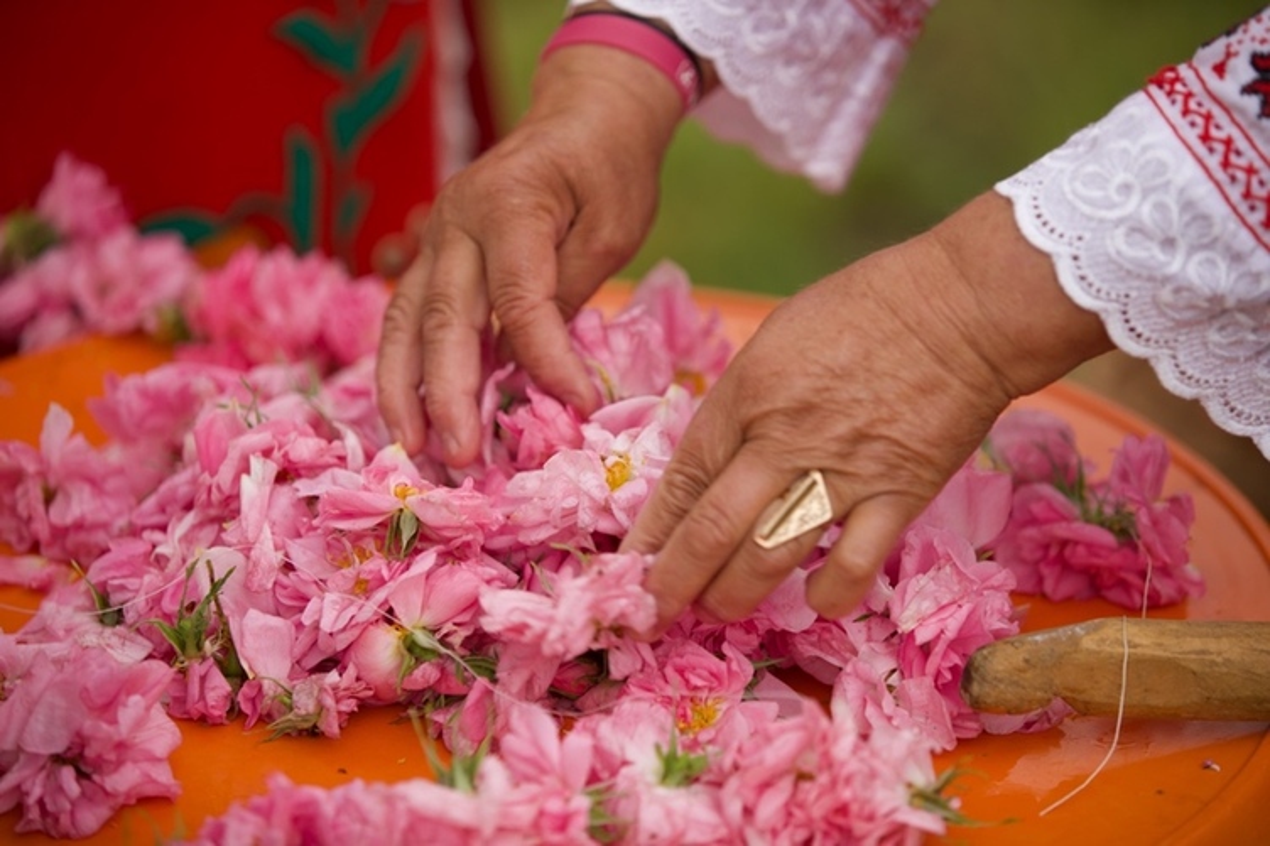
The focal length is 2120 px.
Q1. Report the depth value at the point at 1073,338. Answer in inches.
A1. About 26.9 inches.

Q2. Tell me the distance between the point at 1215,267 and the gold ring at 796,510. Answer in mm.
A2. About 154 millimetres.

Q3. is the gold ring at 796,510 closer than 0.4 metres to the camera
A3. No.

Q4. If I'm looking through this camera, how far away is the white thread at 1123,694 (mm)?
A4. About 697 millimetres.

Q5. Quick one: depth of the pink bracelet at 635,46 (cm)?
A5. About 89.0 centimetres.

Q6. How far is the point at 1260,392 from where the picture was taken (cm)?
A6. About 70.2 centimetres.

